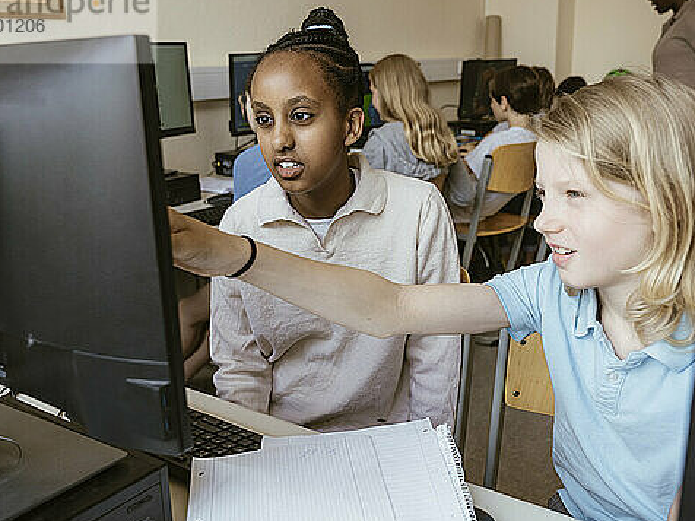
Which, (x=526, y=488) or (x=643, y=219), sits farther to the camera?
(x=526, y=488)

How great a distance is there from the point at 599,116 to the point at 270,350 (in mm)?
703

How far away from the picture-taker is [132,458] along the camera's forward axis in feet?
2.43

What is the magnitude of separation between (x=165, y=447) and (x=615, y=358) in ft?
1.85

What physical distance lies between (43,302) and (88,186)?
127 millimetres

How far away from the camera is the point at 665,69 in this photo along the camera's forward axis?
3.75 meters

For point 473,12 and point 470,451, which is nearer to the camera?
point 470,451

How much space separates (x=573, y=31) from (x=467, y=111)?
134 cm

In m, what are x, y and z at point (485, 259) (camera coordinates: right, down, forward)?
(0.66, -0.01, 3.53)

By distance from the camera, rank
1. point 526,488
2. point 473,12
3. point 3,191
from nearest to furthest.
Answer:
point 3,191 → point 526,488 → point 473,12

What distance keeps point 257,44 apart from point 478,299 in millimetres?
2517

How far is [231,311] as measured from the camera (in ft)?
4.18

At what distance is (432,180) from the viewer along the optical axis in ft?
9.39

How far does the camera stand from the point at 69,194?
55 centimetres

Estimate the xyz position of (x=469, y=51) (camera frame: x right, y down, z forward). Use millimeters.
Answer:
(817, -1400, 4958)

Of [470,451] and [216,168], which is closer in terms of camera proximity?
[470,451]

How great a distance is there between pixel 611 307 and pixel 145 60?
0.68 m

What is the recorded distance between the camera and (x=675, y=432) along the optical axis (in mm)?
865

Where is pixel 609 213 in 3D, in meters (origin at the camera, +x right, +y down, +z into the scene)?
(0.29, -0.05, 0.82)

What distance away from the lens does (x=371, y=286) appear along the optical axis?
3.32 ft

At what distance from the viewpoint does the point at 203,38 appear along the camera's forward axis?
118 inches

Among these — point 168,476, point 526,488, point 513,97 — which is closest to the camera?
point 168,476

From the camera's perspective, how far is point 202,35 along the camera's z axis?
2.99 metres
